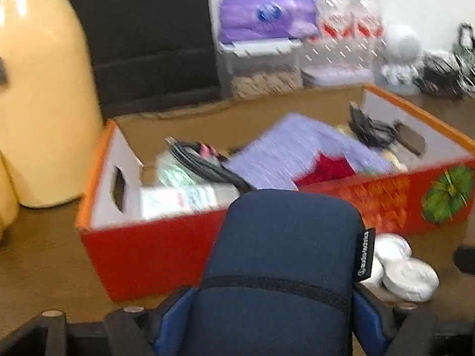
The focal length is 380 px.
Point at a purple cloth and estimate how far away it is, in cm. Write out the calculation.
Location: (287, 153)
Endpoints: (226, 163), (356, 140)
Apparent size = sqrt((356 - 226)**2 + (163 - 140)**2) = 132 px
Physical size ~ 12.6 cm
Depth = focal length * physical size / apparent size = 380 * 12.6 / 132 = 36.3 cm
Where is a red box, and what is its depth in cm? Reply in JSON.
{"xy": [138, 260], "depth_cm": 24.2}
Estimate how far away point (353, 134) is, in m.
0.351
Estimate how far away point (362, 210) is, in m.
0.273
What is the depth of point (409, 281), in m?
0.244
